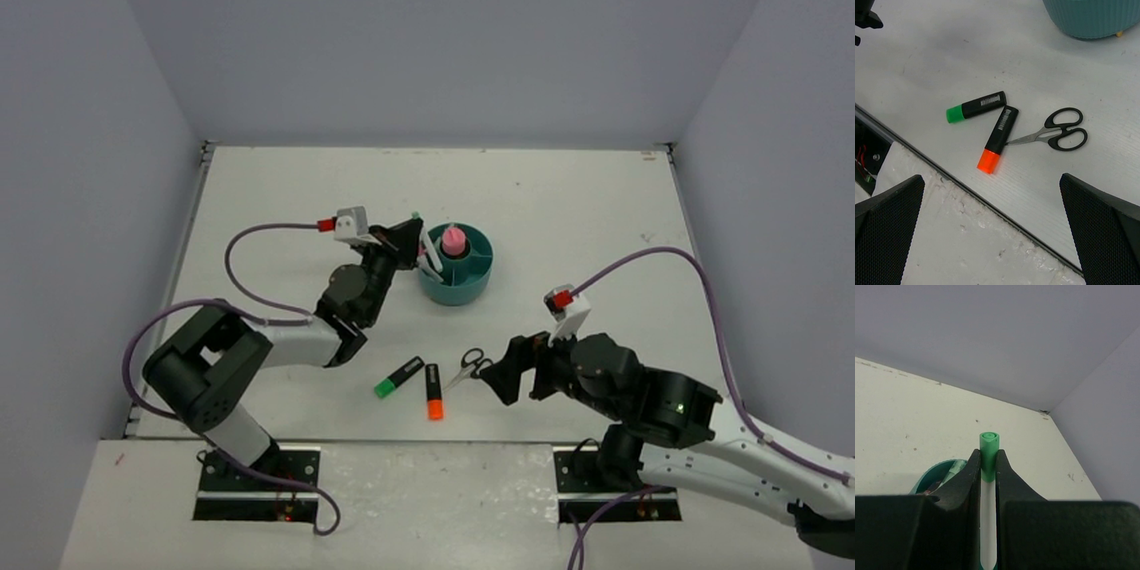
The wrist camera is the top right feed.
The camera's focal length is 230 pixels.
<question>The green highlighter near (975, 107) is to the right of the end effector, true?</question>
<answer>No</answer>
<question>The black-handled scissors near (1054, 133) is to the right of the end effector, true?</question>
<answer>Yes</answer>
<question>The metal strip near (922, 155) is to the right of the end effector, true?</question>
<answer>No</answer>
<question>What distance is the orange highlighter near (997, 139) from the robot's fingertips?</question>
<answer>19.6 centimetres</answer>
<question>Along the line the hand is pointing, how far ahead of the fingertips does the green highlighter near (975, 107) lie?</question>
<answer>20.1 centimetres</answer>
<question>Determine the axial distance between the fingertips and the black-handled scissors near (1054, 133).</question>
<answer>13.7 centimetres</answer>
